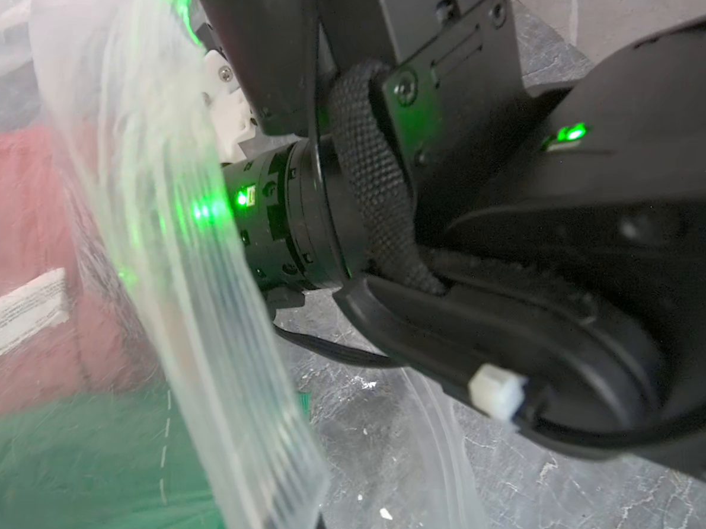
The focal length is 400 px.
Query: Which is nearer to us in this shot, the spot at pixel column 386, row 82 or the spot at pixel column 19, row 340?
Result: the spot at pixel column 386, row 82
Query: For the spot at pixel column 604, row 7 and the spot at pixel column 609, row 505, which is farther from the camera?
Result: the spot at pixel column 604, row 7
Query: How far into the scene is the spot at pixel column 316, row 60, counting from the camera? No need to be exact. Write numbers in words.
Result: ninety-six millimetres
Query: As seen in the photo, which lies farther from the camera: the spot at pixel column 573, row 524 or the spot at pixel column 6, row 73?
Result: the spot at pixel column 6, row 73
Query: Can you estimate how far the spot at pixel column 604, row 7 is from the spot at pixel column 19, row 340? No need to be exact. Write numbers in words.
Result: five hundred ninety-three millimetres
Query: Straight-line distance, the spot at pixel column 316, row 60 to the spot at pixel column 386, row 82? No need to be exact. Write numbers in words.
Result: twenty-one millimetres
